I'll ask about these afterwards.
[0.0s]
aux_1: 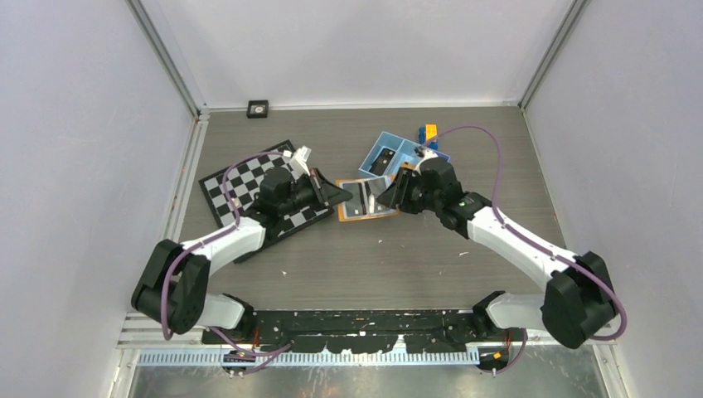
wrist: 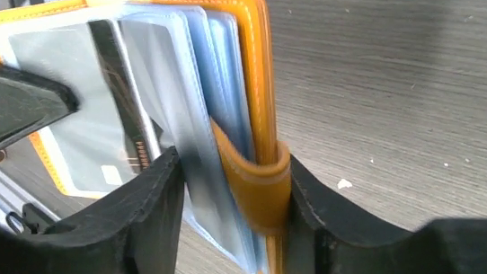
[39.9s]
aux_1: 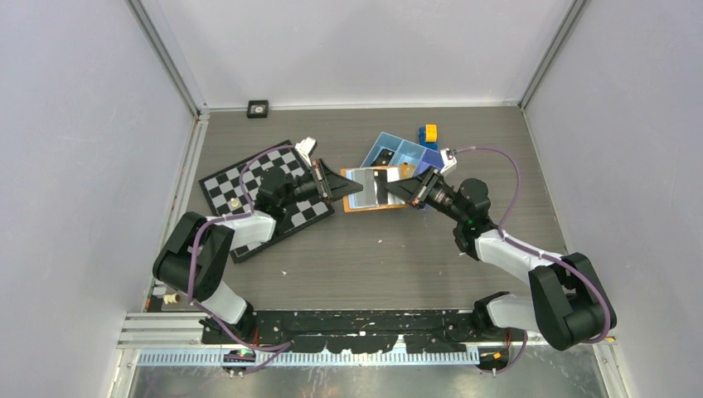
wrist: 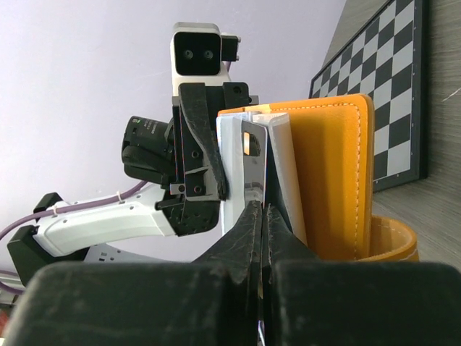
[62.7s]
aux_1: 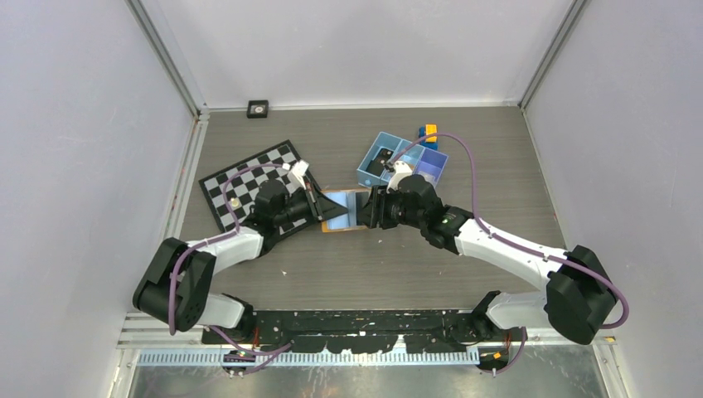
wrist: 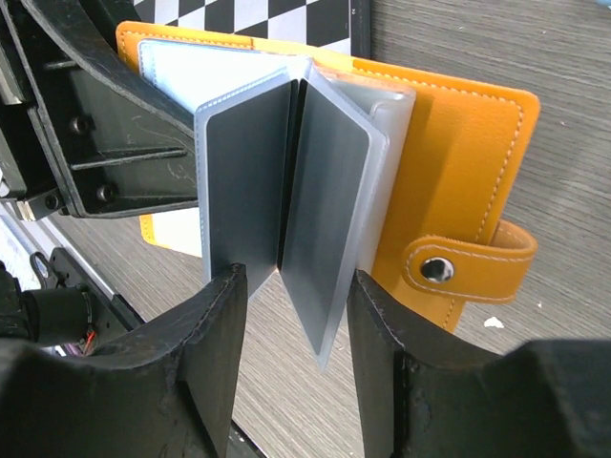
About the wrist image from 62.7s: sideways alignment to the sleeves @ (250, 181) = left by 1.4 cm
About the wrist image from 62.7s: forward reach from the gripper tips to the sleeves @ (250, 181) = 1.4 cm
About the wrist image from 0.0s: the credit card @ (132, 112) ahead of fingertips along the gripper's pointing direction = 2.6 cm
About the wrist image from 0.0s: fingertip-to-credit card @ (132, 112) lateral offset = left by 4.3 cm
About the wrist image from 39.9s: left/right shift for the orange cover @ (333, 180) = right by 2.9 cm
